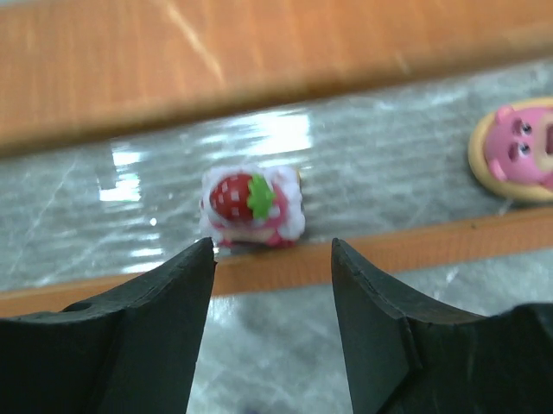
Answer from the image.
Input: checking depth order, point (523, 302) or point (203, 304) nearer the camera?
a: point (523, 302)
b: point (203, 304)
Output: b: point (203, 304)
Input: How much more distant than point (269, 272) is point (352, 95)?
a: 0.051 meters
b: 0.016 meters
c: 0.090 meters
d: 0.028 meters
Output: d: 0.028 meters
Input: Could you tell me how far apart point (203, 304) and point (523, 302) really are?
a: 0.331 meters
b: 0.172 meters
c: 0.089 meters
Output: b: 0.172 meters
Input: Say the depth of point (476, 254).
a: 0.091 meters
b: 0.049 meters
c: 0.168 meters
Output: c: 0.168 meters
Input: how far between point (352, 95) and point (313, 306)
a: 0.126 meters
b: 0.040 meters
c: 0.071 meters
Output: a: 0.126 meters
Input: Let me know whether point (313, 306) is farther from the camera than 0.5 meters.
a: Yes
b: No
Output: b: No
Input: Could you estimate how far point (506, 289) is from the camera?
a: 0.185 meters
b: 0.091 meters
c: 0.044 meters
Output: a: 0.185 meters
